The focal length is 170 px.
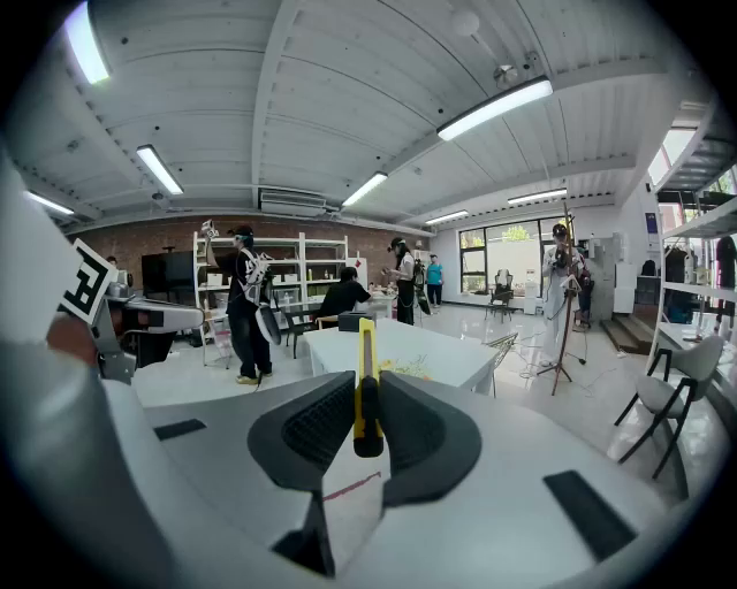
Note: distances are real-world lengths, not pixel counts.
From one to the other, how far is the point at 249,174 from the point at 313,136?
143.1cm

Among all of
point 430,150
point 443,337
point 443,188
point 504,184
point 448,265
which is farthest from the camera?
point 448,265

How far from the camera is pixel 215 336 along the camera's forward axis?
2242 mm

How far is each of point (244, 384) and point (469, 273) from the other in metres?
5.76

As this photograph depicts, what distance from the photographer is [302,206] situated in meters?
3.25

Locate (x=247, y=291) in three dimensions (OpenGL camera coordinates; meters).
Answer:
(-1.198, -0.017, -1.491)

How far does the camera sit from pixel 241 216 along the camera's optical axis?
3179 mm

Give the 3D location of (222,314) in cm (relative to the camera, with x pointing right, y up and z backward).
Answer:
(-236.6, -39.8, -229.7)

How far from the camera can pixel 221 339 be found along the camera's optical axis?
7.455ft

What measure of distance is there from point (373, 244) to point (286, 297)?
10.004 ft

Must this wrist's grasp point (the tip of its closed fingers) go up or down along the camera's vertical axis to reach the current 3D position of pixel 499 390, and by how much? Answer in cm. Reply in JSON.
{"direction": "down", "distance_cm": 92.5}

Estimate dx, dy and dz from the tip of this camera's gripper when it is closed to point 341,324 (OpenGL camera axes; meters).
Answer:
(-0.159, -0.149, -0.878)

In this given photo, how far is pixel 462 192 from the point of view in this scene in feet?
10.64

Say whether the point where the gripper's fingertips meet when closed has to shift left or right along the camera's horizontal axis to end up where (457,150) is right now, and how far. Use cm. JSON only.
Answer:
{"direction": "right", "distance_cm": 127.2}

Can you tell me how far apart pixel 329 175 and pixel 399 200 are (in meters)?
1.84

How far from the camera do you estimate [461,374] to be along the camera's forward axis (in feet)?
1.59

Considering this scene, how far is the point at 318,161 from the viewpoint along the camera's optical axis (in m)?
2.29

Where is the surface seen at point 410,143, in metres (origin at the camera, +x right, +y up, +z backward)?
(0.550, 2.007, -1.935)

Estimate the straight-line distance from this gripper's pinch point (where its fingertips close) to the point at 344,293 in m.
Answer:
1.92

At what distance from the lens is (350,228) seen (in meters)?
4.51

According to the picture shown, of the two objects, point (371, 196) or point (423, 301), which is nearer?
point (423, 301)

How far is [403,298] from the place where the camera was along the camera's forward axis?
2.44 meters

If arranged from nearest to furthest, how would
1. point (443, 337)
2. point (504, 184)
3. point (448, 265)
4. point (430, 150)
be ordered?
point (443, 337), point (430, 150), point (504, 184), point (448, 265)

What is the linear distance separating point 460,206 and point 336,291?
4083 mm

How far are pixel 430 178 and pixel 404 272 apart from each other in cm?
201.8
